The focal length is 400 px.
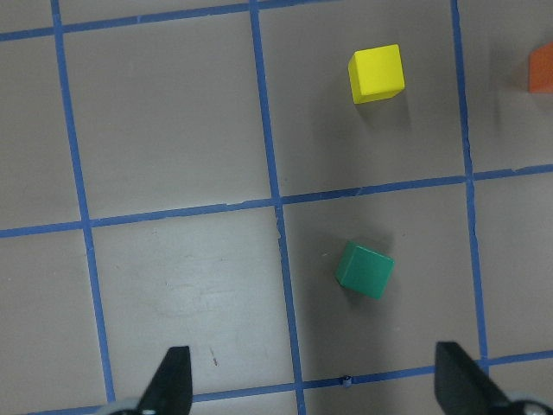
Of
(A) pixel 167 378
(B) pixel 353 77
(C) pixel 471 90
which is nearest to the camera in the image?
(A) pixel 167 378

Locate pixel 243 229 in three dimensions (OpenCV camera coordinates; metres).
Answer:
(-0.044, 0.025, 0.496)

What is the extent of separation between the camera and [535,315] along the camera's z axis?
507mm

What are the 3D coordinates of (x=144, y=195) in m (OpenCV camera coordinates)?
(-0.164, -0.016, 0.492)

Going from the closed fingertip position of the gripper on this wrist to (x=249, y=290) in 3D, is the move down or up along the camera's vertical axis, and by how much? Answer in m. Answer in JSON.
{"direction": "down", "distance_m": 0.045}

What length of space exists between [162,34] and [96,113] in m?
0.12

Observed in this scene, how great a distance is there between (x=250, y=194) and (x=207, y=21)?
0.699ft

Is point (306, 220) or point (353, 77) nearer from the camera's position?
point (353, 77)

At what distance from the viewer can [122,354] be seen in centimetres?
50.3

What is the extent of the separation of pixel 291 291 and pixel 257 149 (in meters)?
0.18

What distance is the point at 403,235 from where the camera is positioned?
499 mm

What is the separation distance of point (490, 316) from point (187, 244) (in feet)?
1.29

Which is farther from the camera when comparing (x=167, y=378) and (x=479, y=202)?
(x=479, y=202)

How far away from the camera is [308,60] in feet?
1.59

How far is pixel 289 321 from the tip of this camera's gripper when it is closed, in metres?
0.35

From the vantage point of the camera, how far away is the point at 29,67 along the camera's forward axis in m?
0.48

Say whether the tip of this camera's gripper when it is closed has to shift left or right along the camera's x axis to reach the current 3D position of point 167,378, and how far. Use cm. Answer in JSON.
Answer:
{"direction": "left", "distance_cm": 4.6}

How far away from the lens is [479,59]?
487 mm

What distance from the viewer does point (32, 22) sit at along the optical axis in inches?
18.82

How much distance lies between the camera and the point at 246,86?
486mm

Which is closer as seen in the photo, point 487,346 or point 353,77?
point 353,77

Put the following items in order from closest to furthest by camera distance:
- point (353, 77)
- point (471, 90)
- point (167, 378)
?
point (167, 378), point (353, 77), point (471, 90)

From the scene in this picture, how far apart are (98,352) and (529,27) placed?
0.67 m

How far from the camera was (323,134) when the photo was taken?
0.49 m

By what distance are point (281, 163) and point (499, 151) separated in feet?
0.89

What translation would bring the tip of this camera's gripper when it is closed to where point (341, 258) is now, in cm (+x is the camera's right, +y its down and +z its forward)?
(6.4, 0.2, 32.5)

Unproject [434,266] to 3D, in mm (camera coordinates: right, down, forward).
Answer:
(194, 72, 502)
